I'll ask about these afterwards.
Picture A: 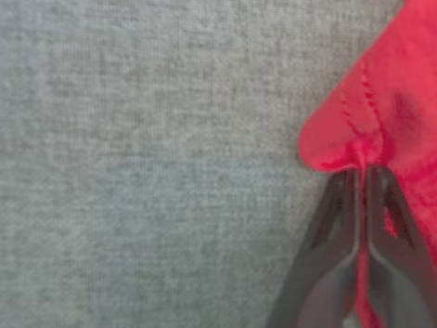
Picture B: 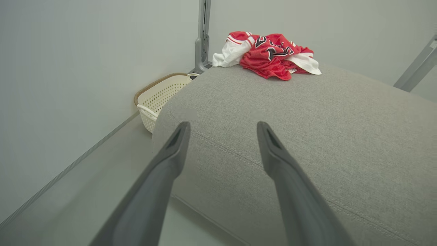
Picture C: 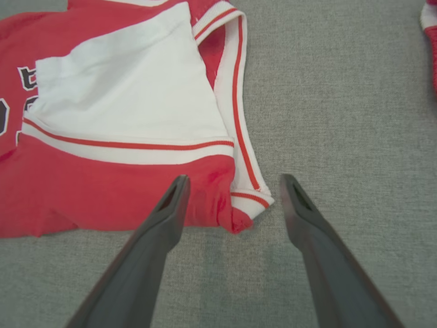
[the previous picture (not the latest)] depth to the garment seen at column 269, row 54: 36.7 centimetres.
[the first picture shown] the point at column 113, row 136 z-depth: 9.3 centimetres.
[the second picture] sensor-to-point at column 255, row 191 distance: 25.7 centimetres.
